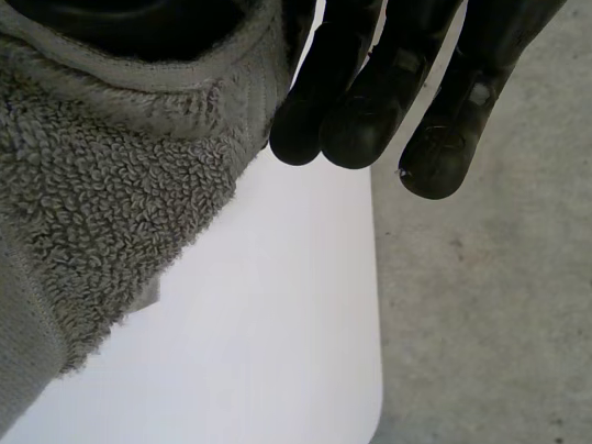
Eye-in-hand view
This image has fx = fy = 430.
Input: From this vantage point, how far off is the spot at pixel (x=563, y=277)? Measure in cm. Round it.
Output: Estimated at 49 centimetres.
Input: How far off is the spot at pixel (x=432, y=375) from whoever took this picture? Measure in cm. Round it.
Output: Somewhere near 57 centimetres.
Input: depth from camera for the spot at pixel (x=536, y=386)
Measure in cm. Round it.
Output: Roughly 52 centimetres.
